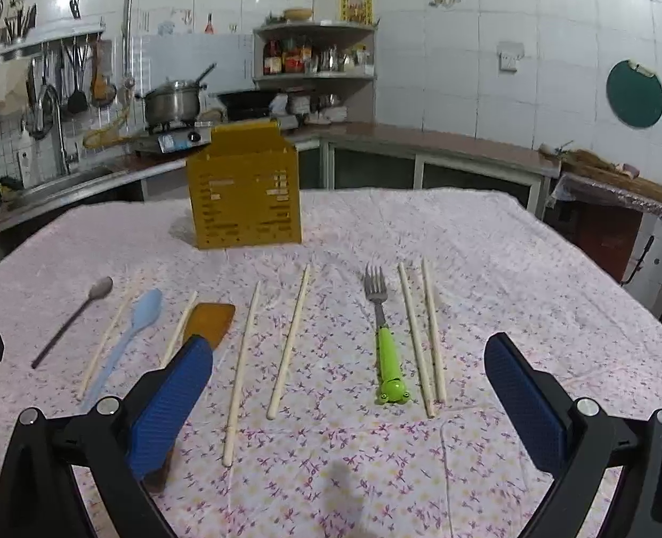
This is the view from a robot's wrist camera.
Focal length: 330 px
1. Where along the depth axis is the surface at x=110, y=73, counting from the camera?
1034 mm
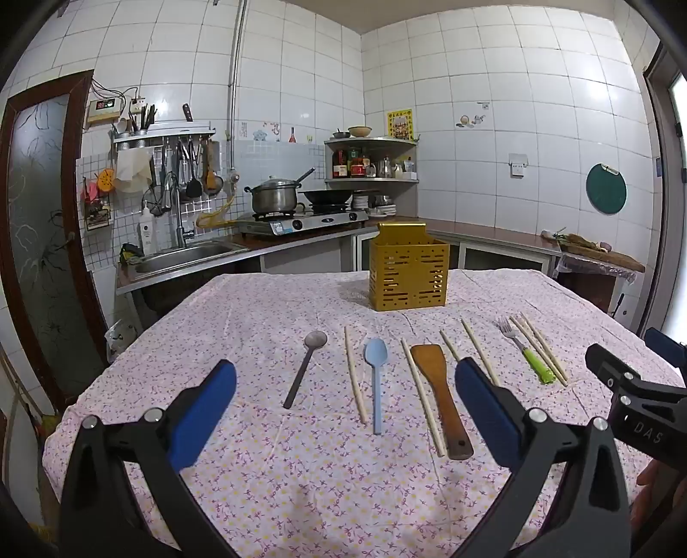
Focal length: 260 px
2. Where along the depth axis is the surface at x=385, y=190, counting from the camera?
2235 mm
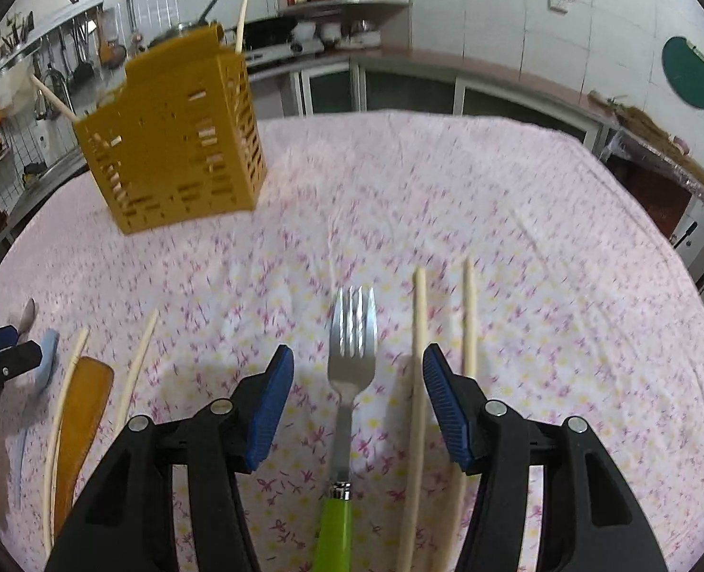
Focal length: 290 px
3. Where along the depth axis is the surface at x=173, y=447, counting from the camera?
62 mm
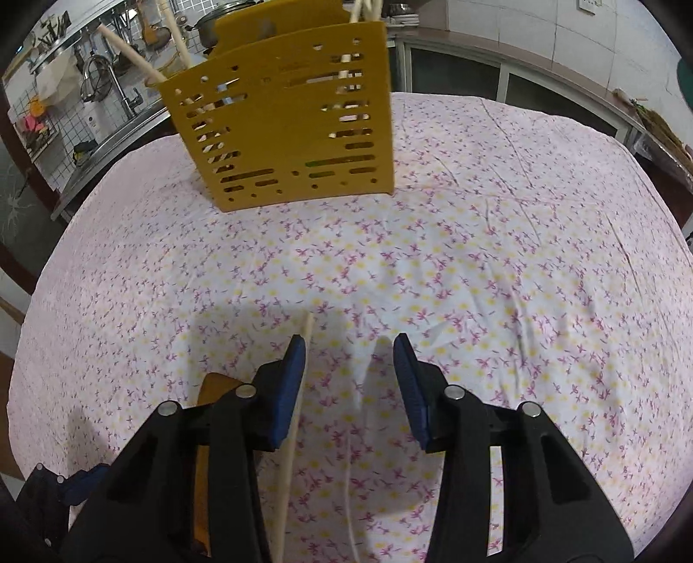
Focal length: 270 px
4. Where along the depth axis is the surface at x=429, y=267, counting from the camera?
158 mm
